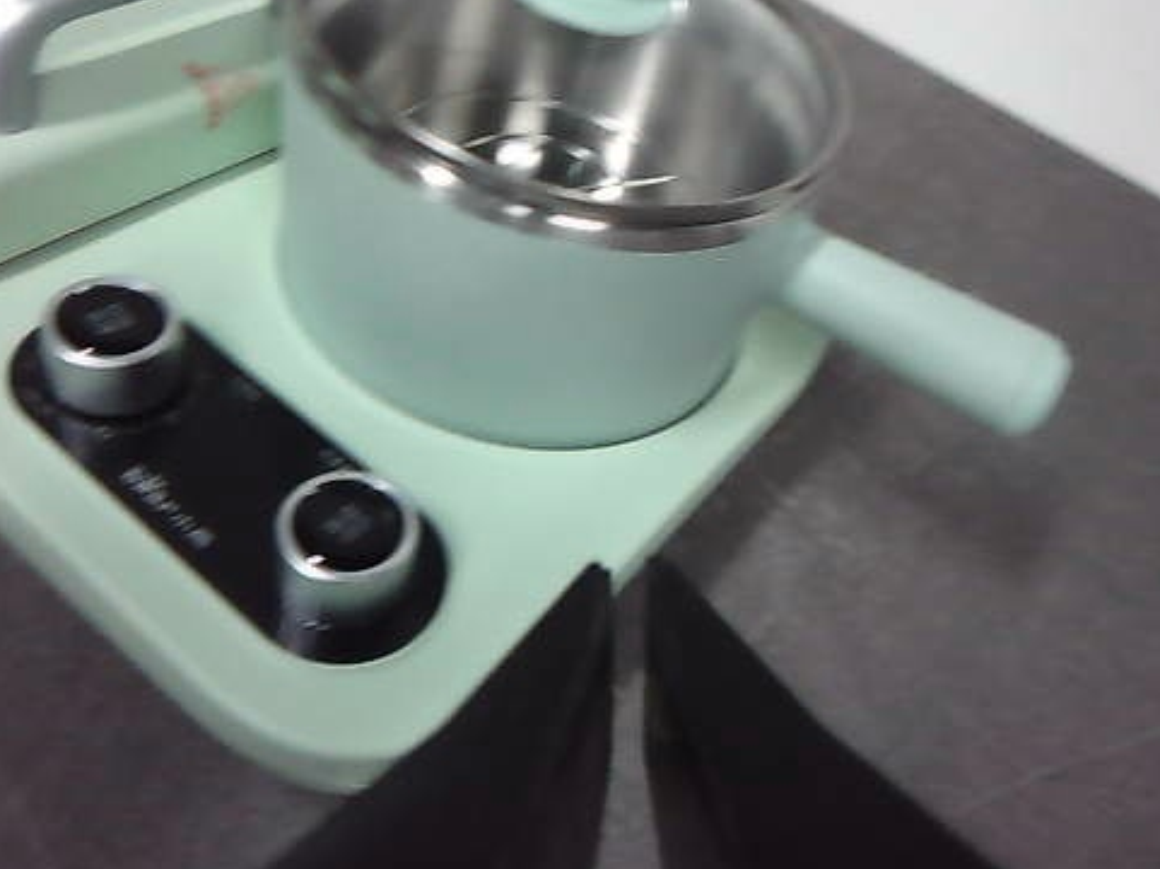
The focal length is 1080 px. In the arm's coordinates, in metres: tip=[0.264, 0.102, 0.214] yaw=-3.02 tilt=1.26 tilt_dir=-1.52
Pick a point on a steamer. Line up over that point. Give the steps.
Steamer: at (534, 223)
Spot straight below the gripper: below the picture
Gap right in the picture: about -0.013 m
Gap up in the picture: about 0.137 m
Picture right, in the arm's axes = (cos(yaw), sin(yaw)) = (cos(-3.02), sin(-3.02)) = (-0.993, -0.121)
Picture up, in the arm's axes = (-sin(yaw), cos(yaw)) = (0.121, -0.993)
Move = gap right * picture right + gap up * picture up = -0.013 * (-0.993, -0.121) + 0.137 * (0.121, -0.993) = (0.029, -0.134) m
Goal = tip + move = (0.264, 0.102) + (0.029, -0.134) = (0.293, -0.032) m
Length of the move = sqrt(0.029^2 + (-0.134)^2) = 0.137 m
Lined up already (within 0.02 m)? 0.137 >= 0.02, so no
